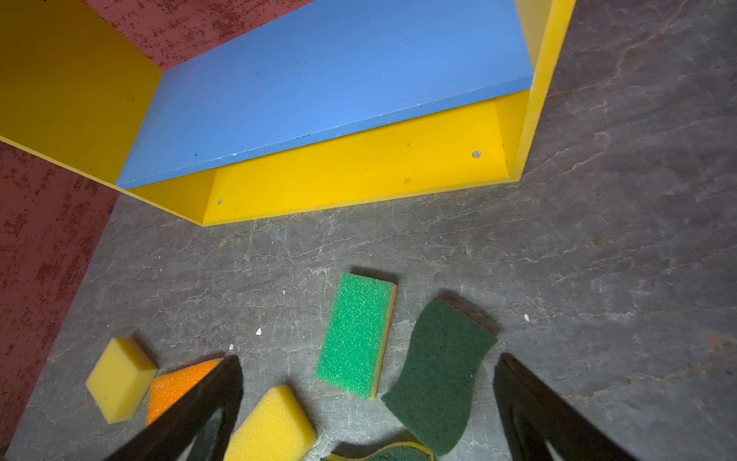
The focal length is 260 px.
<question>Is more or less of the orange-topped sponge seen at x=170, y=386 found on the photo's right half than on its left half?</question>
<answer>less</answer>
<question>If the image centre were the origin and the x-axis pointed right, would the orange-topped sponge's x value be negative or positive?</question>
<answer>negative</answer>
